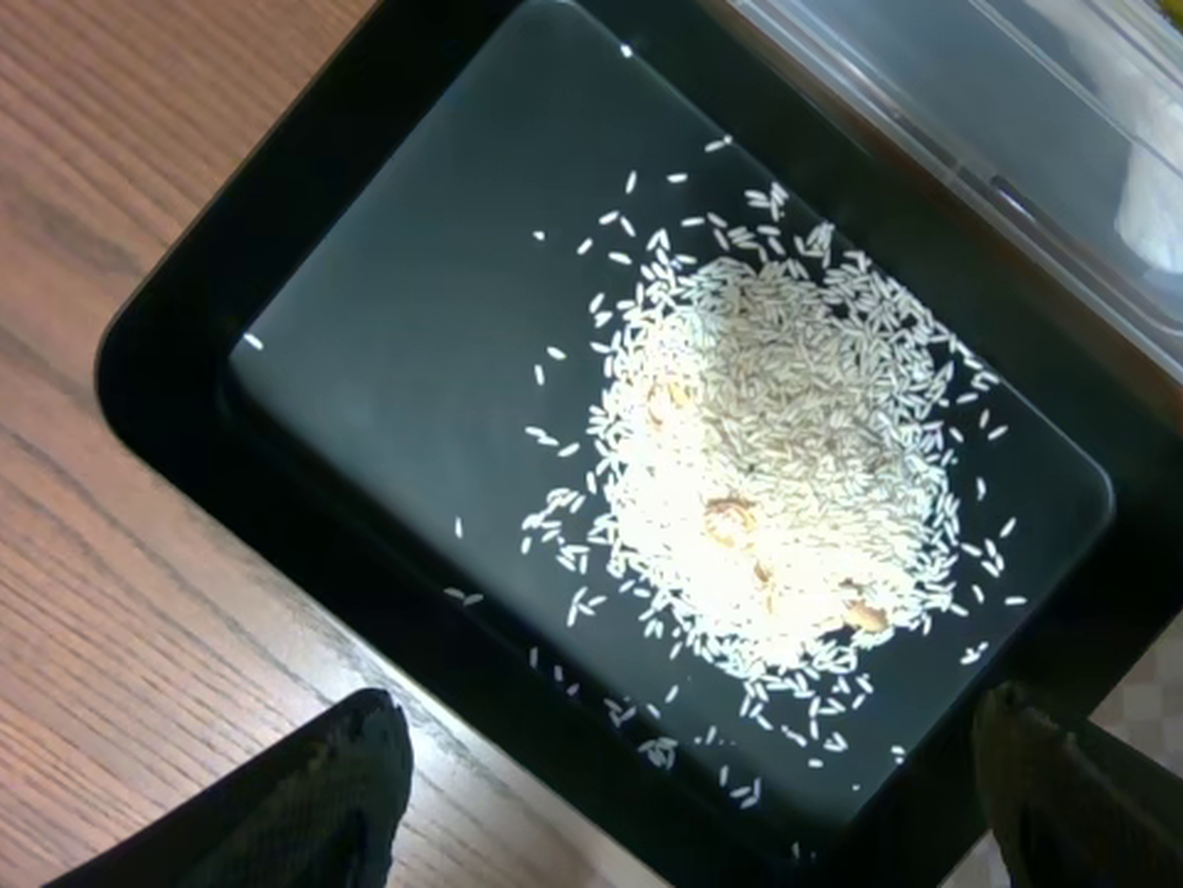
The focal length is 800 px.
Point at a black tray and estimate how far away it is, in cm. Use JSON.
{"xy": [402, 299], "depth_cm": 24.6}
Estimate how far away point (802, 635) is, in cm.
25.5
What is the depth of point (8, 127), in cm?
24.2
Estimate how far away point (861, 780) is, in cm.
26.0
